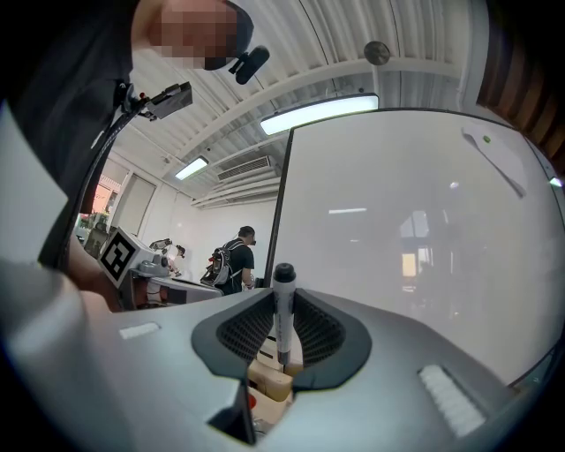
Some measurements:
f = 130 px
> Is the separation between the surface at (239, 219) and the camera under 1500 millimeters? Answer yes or no.
no
> At what distance from the camera does the white marker appear (mm)? Just the number.
101
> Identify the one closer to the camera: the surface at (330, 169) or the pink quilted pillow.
no pink quilted pillow in this image
